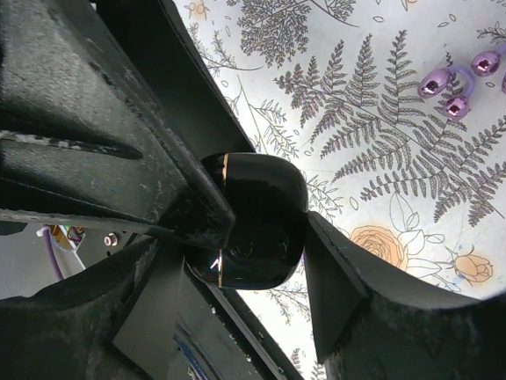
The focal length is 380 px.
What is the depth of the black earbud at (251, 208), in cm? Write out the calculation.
True size ≈ 4.8 cm
Edge pixels: (236, 287), (262, 154)
Size in pixels = √((262 - 236)² + (287 - 154)²) = 136 px
Distance from the camera = focal length × true size / size in pixels = 380 × 4.8 / 136 = 13.4 cm
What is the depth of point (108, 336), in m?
0.065
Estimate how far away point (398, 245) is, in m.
0.241
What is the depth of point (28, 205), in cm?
10.5
